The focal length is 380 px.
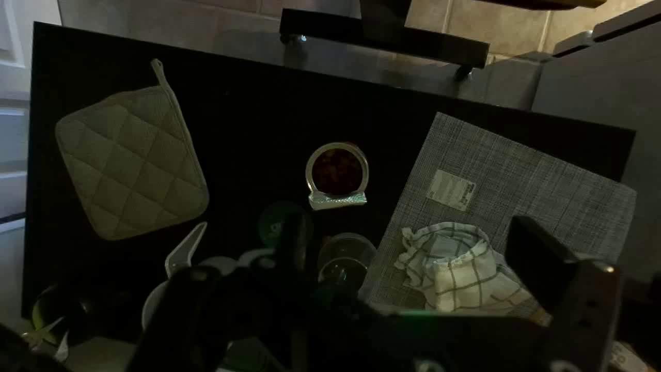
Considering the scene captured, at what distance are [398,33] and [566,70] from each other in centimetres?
47.2

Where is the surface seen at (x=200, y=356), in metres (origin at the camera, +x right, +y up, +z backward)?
(-0.028, -0.036, -0.082)

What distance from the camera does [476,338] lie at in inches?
3.45

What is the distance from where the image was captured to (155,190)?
0.588m

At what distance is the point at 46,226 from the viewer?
2.063ft

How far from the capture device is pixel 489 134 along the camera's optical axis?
536 millimetres

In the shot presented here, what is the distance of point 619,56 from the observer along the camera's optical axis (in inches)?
32.82

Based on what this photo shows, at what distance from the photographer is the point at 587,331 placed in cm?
8.1

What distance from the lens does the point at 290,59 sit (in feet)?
4.068

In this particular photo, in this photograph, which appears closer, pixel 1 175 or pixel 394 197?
pixel 394 197

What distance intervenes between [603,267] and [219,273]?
0.375ft

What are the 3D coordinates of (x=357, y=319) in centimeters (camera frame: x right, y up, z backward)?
(0.6, -2.9, -8.5)

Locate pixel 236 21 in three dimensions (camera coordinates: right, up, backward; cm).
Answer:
(-31.2, 54.2, -124.0)

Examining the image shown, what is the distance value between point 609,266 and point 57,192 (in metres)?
0.730

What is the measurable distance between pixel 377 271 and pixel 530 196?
24.5cm

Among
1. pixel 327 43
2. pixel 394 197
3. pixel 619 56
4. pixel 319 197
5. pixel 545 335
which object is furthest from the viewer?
pixel 327 43

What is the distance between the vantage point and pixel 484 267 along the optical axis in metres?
0.498

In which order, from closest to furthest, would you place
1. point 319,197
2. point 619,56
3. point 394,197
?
point 319,197
point 394,197
point 619,56

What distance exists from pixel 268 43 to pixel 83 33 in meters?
0.731

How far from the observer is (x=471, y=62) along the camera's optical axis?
3.623 ft

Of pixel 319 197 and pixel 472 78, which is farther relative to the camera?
pixel 472 78

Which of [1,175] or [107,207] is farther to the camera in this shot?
[1,175]

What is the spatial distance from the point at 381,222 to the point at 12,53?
101.5cm
